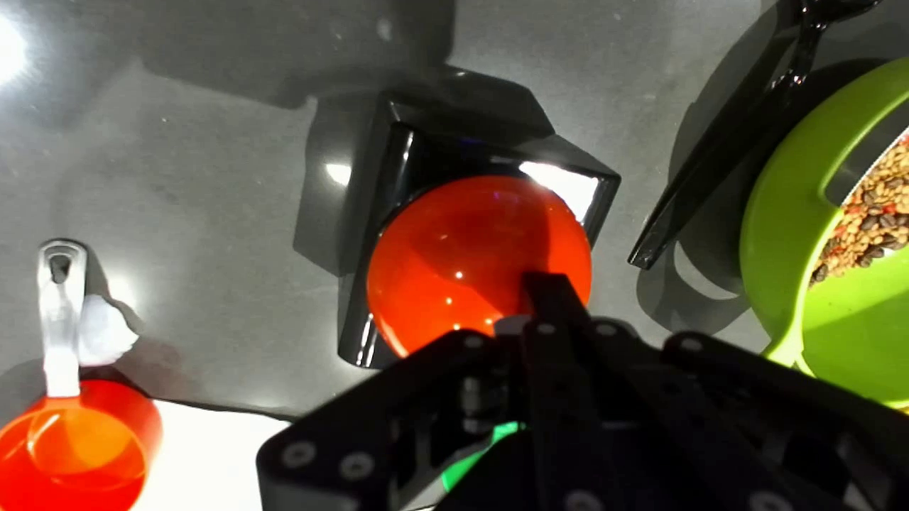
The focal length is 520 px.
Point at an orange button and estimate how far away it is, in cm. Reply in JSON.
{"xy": [491, 229], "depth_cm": 17.4}
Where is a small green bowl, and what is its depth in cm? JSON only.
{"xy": [834, 325], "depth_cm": 33.3}
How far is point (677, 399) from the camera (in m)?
0.095
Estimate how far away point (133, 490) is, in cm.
28.6
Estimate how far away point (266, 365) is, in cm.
31.2
